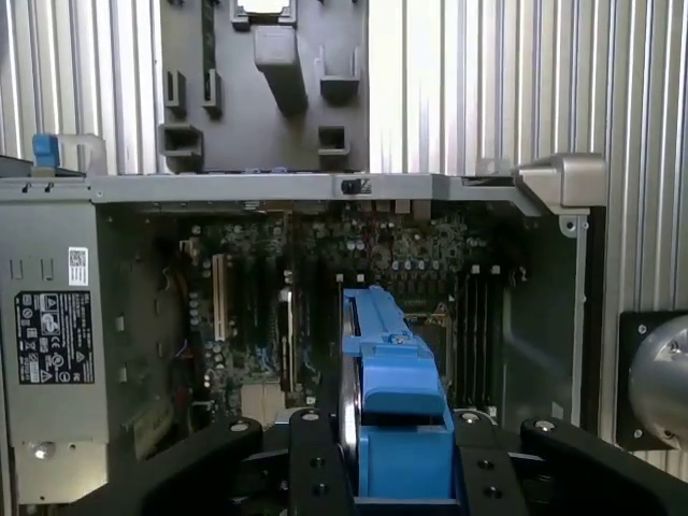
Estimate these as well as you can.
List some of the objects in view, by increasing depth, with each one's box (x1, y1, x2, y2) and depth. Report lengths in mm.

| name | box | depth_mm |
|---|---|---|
| round silver metal part | [30, 442, 56, 460] | 288 |
| green circuit board | [183, 203, 491, 414] | 427 |
| gray plastic panel | [160, 0, 368, 171] | 432 |
| round silver metal part | [629, 316, 688, 449] | 439 |

